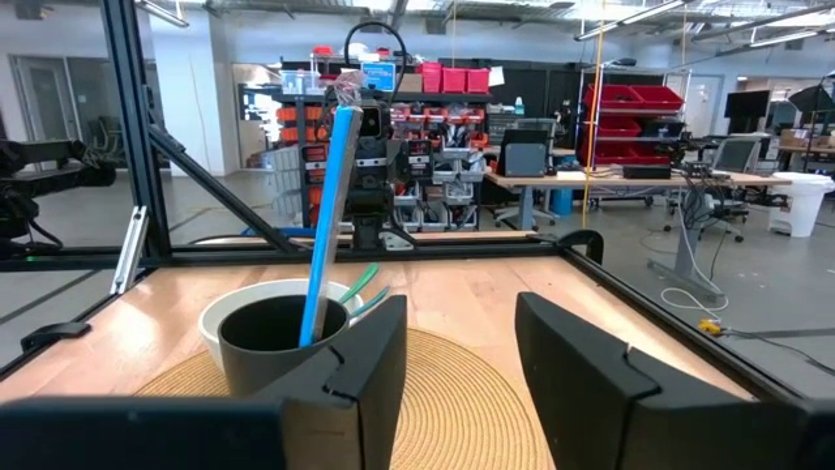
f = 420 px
- forward gap from the gripper tips along the tool axis to the cup seen at 258,330: 14 cm
- end effector aim correction toward the cup seen at 258,330: 12 cm left, 10 cm down
